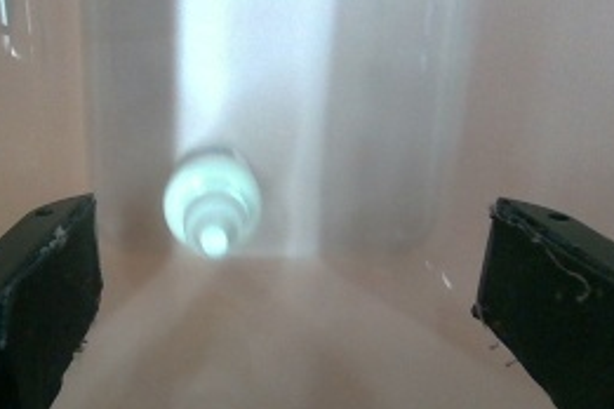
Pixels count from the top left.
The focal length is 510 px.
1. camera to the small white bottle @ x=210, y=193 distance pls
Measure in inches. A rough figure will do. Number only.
6
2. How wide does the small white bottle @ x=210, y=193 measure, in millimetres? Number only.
29
